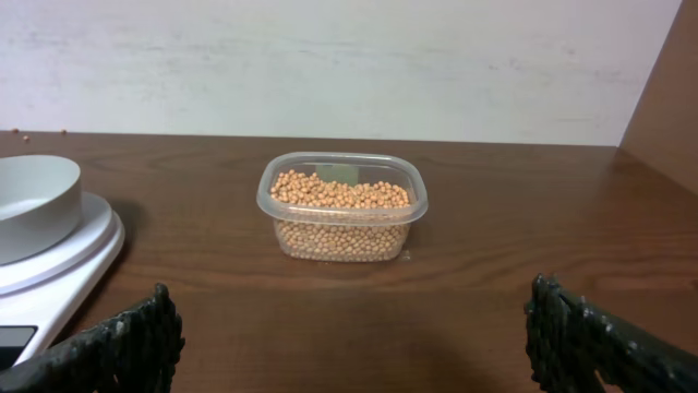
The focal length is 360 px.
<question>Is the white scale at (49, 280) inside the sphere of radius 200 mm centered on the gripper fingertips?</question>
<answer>no</answer>
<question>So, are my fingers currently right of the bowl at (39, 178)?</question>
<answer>yes</answer>
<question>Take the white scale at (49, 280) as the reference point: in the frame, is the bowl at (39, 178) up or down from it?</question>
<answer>up</answer>
